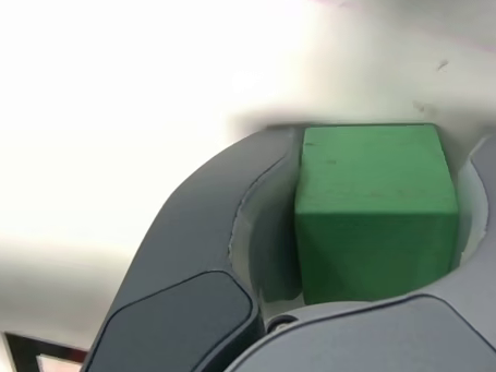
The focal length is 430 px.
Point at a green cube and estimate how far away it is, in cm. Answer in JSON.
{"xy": [375, 203], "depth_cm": 10.3}
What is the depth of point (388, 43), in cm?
12.1
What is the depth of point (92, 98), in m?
0.14
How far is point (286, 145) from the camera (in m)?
0.11
